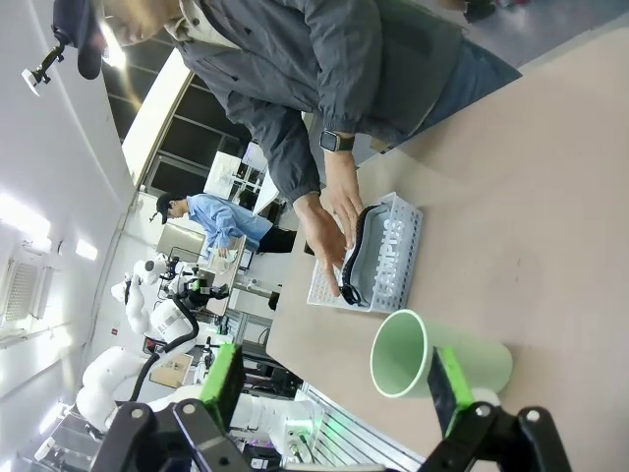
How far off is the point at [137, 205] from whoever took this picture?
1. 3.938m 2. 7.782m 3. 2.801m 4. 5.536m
4.
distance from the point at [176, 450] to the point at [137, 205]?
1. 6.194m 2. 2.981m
1.
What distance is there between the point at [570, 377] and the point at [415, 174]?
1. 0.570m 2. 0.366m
1.
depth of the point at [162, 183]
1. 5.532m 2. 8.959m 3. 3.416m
1.
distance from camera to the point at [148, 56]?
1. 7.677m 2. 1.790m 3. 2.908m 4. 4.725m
4.
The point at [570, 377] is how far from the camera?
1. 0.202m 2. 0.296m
2.
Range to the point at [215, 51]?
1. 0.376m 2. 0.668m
2.
